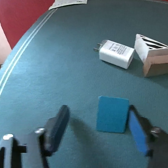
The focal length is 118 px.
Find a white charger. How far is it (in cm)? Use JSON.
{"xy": [116, 56], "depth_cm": 15.0}
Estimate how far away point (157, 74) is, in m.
0.145
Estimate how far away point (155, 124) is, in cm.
10.9
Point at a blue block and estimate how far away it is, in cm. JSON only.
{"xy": [112, 115], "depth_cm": 10.5}
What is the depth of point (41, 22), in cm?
29.0
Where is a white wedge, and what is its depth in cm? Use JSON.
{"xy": [151, 48], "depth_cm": 14.0}
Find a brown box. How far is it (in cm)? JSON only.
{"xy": [163, 66], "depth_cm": 13.3}
